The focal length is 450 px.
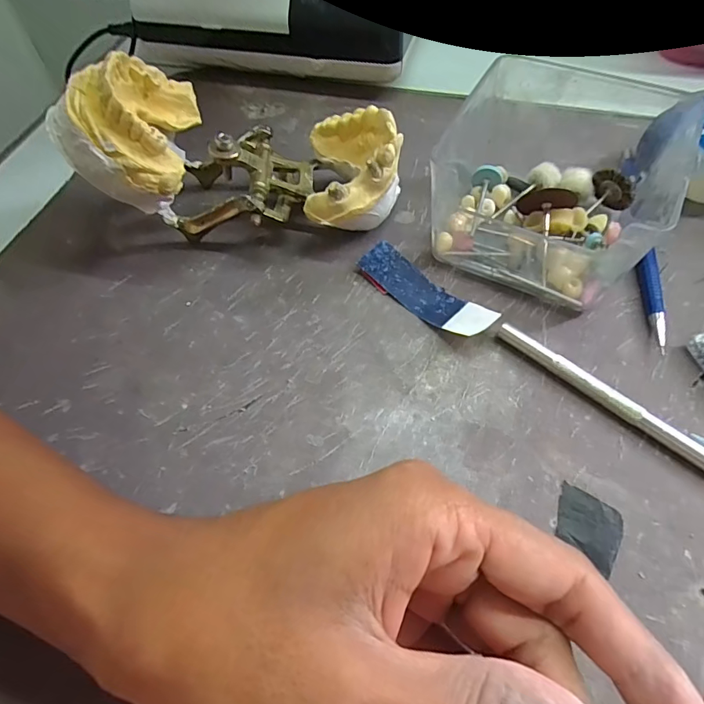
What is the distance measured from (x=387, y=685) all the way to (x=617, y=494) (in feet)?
0.410

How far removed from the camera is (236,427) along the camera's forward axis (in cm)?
19.4

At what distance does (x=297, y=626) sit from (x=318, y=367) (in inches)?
4.79

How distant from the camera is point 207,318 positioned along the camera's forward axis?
0.740ft

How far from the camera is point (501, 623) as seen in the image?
117mm

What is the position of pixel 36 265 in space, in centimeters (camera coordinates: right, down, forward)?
(-17.6, -4.8, 25.1)

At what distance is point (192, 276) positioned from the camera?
0.786ft

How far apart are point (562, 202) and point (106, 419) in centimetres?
24.0

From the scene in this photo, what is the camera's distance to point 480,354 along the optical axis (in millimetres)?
208

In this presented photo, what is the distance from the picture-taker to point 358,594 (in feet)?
0.348

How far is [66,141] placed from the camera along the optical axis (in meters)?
0.196

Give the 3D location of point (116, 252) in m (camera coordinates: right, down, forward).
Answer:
(-0.131, -0.055, 0.250)

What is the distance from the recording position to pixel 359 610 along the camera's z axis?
10.6 centimetres

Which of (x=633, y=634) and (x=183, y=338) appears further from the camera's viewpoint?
(x=183, y=338)

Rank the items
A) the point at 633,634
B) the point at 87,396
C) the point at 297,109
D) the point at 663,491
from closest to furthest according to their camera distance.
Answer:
the point at 633,634, the point at 663,491, the point at 87,396, the point at 297,109

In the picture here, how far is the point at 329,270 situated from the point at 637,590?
188 mm

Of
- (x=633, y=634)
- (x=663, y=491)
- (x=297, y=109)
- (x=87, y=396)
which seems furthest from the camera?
(x=297, y=109)

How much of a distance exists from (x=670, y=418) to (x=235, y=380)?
189mm

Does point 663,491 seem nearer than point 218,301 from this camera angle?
Yes

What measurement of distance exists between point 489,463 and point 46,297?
0.235 m

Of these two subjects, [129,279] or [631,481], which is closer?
[631,481]

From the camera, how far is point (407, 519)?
0.110 m

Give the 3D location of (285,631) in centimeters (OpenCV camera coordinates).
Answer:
(-1.5, 6.1, 9.9)
